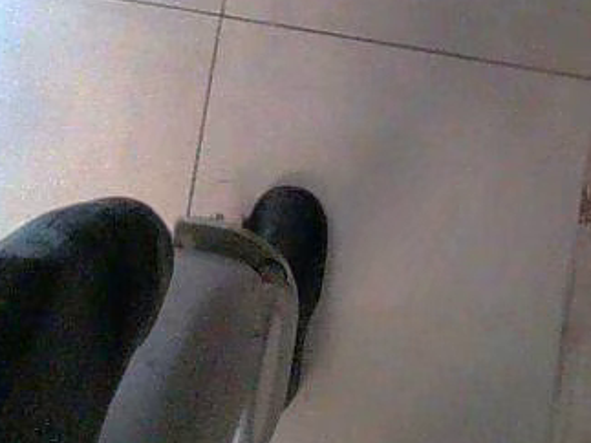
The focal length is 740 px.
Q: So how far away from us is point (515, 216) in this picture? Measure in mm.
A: about 613 millimetres
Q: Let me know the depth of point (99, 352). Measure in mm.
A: about 84 millimetres
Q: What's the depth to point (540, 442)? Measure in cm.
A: about 63.7 centimetres
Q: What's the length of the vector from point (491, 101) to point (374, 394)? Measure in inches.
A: about 10.6 inches
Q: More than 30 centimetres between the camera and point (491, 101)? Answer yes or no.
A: yes
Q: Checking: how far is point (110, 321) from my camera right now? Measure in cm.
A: about 8.8 centimetres
